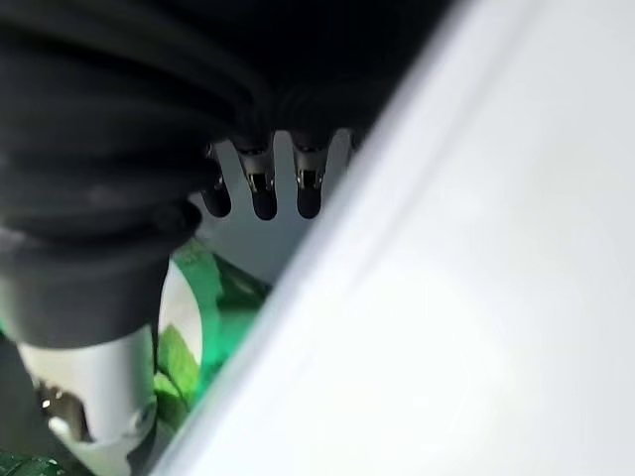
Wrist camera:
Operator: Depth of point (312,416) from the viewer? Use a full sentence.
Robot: In camera coordinates, point (312,416) has a depth of 8.5 cm.
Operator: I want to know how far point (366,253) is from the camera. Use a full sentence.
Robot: Measured from the camera, point (366,253) is 8.5 cm away.
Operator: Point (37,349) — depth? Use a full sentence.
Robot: The z-distance from the camera to point (37,349) is 8.9 cm.
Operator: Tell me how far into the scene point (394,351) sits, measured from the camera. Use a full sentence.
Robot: Relative to the camera, point (394,351) sits at a depth of 6.5 cm.
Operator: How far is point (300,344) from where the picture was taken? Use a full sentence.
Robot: Measured from the camera, point (300,344) is 8.7 cm away.
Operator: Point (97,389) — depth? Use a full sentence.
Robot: Measured from the camera, point (97,389) is 10.3 cm away.
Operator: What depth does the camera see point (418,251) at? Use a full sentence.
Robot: Point (418,251) is at a depth of 8.1 cm.
